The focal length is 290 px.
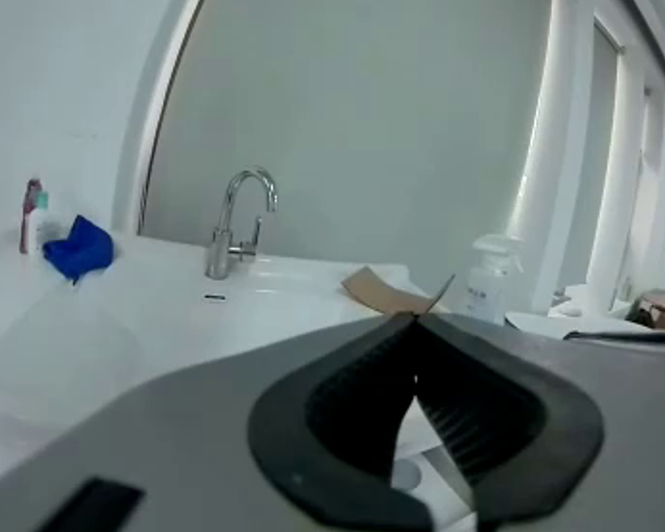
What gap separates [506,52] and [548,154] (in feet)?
1.865

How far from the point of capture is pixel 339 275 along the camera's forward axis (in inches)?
31.01

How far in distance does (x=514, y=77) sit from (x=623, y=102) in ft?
4.782

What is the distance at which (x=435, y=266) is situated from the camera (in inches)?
46.55

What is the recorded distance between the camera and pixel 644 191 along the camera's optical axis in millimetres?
1710

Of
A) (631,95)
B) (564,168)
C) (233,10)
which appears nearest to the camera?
(233,10)

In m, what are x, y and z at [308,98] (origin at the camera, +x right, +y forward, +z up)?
(-0.095, 0.795, 0.496)

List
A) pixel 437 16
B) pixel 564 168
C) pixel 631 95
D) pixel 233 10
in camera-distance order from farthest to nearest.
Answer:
pixel 631 95
pixel 564 168
pixel 437 16
pixel 233 10

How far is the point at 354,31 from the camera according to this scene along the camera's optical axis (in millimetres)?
739

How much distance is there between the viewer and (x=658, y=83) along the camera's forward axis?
4.087 ft

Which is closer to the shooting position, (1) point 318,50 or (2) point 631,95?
(1) point 318,50

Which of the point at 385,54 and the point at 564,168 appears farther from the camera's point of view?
the point at 564,168

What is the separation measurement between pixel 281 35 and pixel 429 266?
1008mm

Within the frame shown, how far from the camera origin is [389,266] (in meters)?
0.877

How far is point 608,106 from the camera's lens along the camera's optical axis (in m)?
1.271

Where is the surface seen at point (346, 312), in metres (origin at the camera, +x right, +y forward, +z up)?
(0.031, 0.696, -0.106)

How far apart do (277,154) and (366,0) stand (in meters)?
0.609

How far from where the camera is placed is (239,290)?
0.671 metres

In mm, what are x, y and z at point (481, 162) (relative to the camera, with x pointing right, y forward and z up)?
(635, 1076, 429)

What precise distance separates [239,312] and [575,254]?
2.101 meters

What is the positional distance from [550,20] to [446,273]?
156.3cm

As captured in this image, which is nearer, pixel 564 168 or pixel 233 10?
pixel 233 10

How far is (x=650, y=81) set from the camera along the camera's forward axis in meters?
1.273
